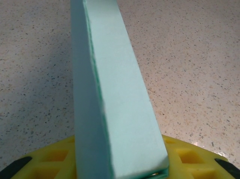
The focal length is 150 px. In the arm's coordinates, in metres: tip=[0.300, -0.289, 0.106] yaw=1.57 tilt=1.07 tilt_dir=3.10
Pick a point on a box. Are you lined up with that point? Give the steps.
Box: at (112, 93)
Going straight down, the gripper lands at: (122, 142)
Error right in the image ≈ -0.007 m
Error up in the image ≈ 0.014 m
Image right, in the arm's axes = (cos(yaw), sin(yaw)) = (cos(1.57), sin(1.57)) = (0.001, 1.000)
Image up, in the arm's axes = (-sin(yaw), cos(yaw)) = (-1.000, 0.001)
Move = error right * image right + error up * image up = -0.007 * (0.001, 1.000) + 0.014 * (-1.000, 0.001) = (-0.014, -0.007) m
Target = tip + move = (0.300, -0.289) + (-0.014, -0.007) = (0.286, -0.296) m
Length of the move = sqrt((-0.014)^2 + (-0.007)^2) = 0.016 m
Lined up (within 0.02 m)? 0.016 < 0.02, so yes
